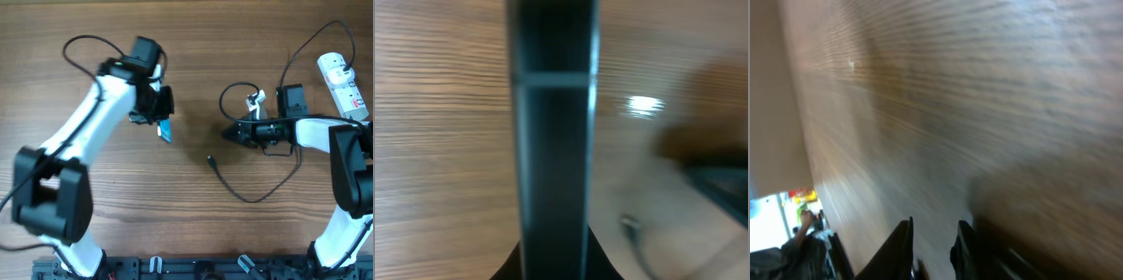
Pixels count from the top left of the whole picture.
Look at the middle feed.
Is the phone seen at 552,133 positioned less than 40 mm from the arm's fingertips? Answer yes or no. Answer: no
